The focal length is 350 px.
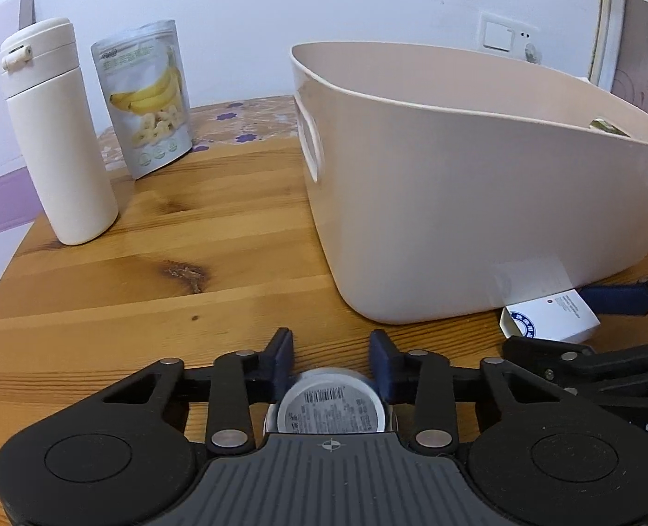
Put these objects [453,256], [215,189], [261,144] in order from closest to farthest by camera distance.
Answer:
[453,256]
[215,189]
[261,144]

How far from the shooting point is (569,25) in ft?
1.631

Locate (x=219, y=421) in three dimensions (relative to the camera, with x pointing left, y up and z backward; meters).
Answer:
(0.023, -0.035, -0.068)

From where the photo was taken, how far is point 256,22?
431 millimetres

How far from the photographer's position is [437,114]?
8.9 cm

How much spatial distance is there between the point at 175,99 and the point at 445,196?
32.6 cm

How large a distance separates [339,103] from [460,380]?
0.094 m

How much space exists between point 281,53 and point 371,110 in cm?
48.0

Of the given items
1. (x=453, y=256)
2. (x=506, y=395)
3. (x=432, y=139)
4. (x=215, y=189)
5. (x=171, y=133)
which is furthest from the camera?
(x=171, y=133)

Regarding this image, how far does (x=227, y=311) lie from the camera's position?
0.188 metres

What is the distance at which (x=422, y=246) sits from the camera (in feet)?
0.423

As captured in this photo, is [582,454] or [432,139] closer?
[582,454]

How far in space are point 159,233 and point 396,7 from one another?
1.690 feet

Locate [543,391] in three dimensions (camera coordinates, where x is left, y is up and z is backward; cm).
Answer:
(-5.7, -3.4, -7.3)

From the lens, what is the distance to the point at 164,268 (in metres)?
0.214

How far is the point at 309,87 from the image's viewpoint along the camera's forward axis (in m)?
0.129

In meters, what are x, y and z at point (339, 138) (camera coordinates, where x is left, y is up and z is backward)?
(-0.005, 0.043, -0.115)

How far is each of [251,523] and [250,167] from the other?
0.312m

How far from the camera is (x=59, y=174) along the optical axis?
7.58 inches

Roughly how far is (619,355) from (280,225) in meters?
0.218

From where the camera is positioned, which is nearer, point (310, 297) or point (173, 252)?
point (310, 297)

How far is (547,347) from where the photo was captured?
12.2 centimetres

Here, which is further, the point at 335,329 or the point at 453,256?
the point at 335,329
